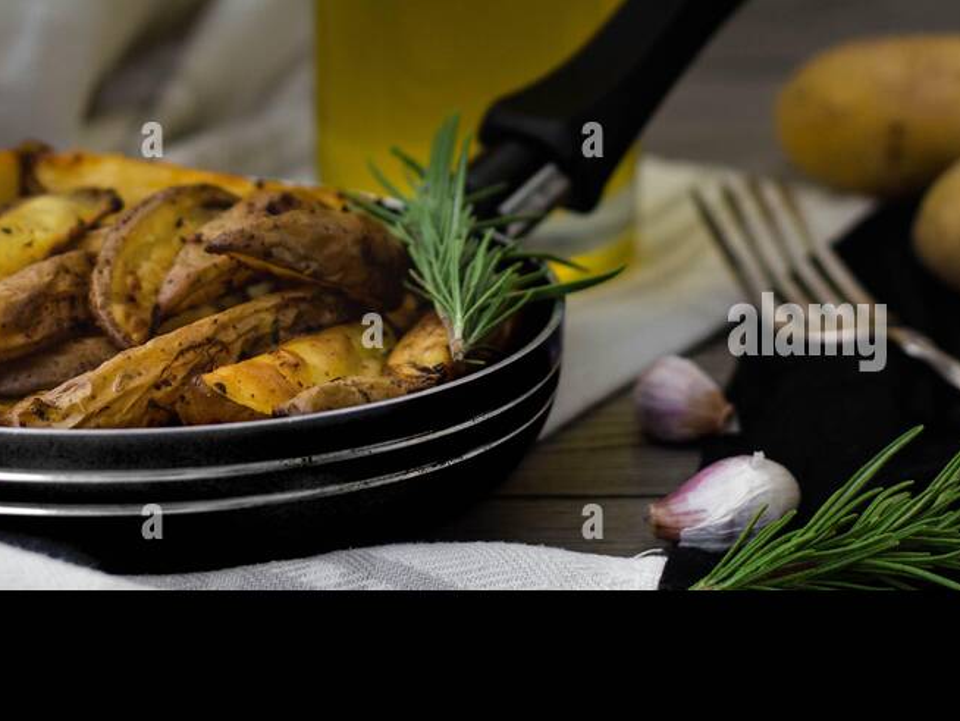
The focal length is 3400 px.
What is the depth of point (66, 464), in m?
0.607
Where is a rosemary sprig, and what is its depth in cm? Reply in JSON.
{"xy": [926, 529], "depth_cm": 63.0}
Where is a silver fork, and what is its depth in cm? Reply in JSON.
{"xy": [827, 281], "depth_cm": 80.2}
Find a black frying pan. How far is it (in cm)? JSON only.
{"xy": [335, 447], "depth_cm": 61.7}
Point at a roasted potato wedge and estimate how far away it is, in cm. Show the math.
Pixel: (175, 364)
Endpoints: (18, 426), (335, 295)
Span in the image = √((335 - 18)² + (426 - 295)²) = 343 px
Real span ≈ 6.3 cm
Depth = focal length × real span / span in the image = 3400 × 6.3 / 343 = 62.4 cm
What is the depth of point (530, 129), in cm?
74.0
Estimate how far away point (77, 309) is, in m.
0.651
